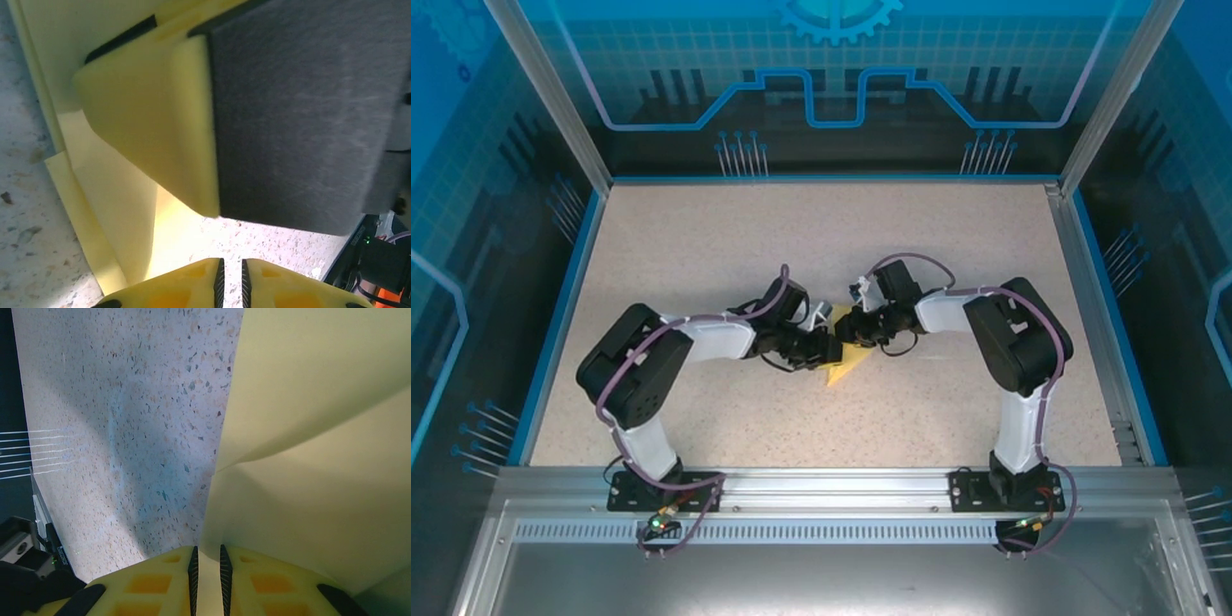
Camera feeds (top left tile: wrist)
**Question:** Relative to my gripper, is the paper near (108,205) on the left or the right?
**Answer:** Left

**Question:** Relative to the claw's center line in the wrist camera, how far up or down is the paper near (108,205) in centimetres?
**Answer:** 2.1cm up

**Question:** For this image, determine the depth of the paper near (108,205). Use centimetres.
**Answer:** Approximately 9.1cm

